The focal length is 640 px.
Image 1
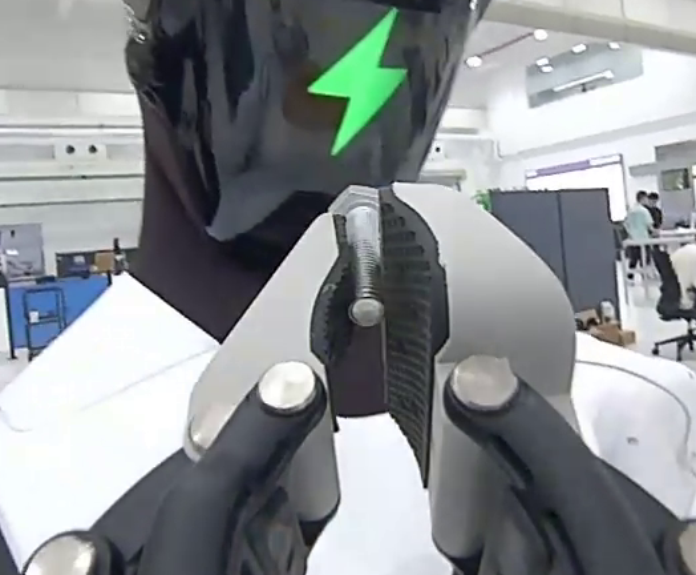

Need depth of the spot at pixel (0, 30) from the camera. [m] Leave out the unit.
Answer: 5.98
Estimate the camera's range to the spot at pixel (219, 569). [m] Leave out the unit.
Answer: 0.07
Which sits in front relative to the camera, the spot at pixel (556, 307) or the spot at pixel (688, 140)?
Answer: spot at pixel (556, 307)
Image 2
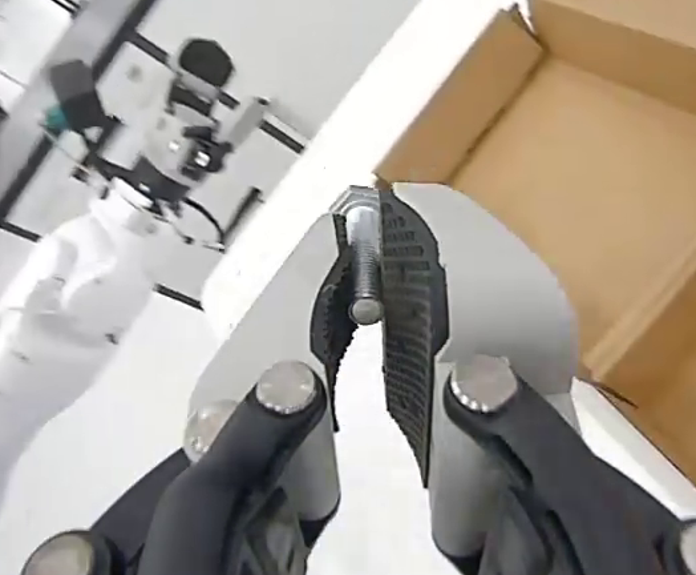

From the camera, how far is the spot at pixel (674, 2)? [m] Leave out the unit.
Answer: 0.48
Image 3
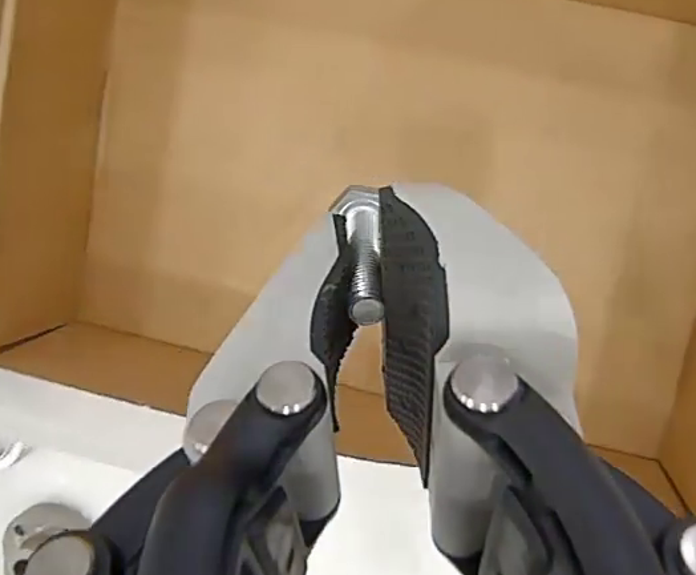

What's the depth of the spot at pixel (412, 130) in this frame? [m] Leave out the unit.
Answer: 0.30
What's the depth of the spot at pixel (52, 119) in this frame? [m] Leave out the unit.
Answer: 0.30
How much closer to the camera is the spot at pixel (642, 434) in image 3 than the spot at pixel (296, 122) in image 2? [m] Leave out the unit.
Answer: 0.85
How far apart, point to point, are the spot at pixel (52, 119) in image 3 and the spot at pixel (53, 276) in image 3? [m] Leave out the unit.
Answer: 0.08
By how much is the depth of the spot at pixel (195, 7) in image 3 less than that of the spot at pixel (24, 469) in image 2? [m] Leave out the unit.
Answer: 2.49
